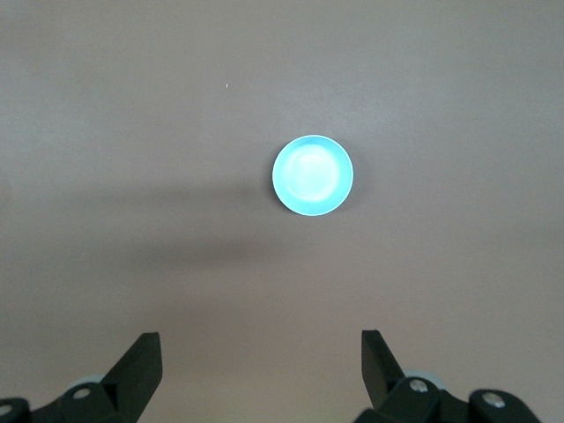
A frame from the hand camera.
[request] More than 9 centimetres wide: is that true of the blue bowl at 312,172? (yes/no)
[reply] Yes
